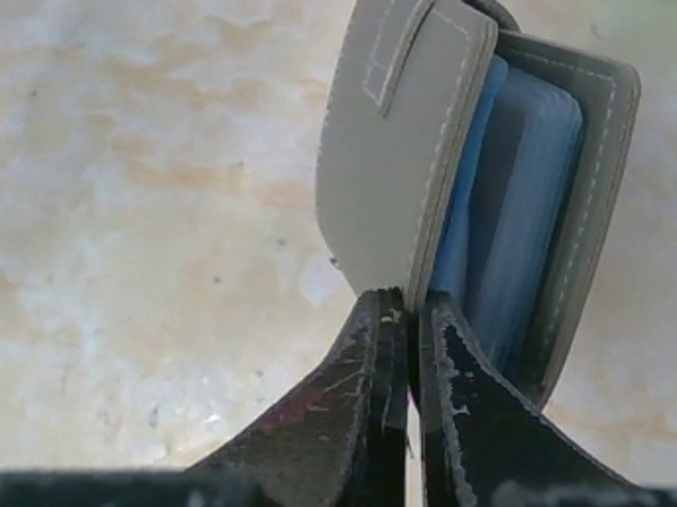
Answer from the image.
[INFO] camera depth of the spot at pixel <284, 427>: 0.090 meters
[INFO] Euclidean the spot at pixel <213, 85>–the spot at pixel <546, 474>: 0.262 meters
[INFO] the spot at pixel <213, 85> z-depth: 0.316 meters
